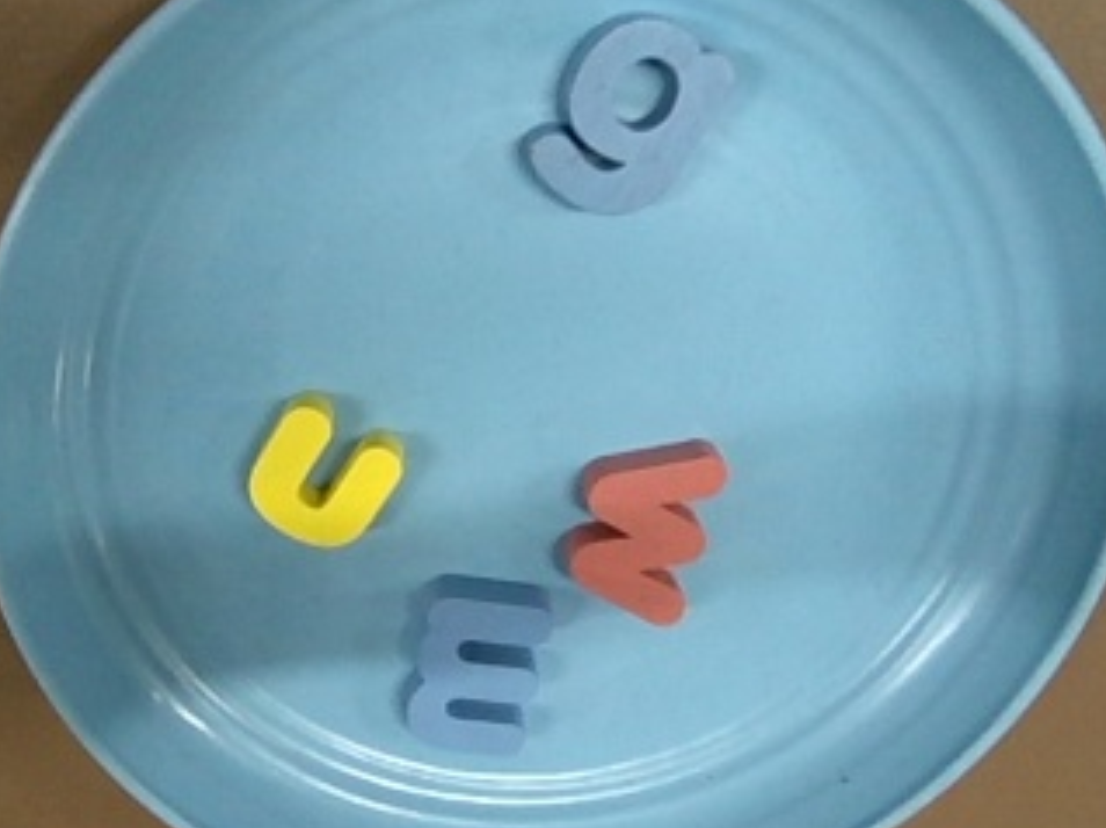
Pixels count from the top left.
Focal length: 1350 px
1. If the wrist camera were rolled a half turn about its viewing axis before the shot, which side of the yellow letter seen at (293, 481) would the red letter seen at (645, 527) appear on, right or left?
left
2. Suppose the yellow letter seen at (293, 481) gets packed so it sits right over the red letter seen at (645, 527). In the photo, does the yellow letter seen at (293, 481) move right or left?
right
